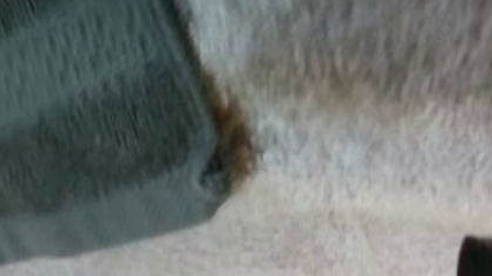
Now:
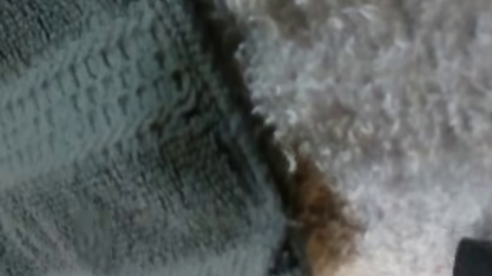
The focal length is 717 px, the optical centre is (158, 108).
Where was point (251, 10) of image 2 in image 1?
out of view
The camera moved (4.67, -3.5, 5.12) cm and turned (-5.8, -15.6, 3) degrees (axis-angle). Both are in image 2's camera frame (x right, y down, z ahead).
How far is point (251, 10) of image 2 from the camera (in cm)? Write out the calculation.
Match in image 1: out of view, so can't triangulate
Depth by eye: about 13.5 cm
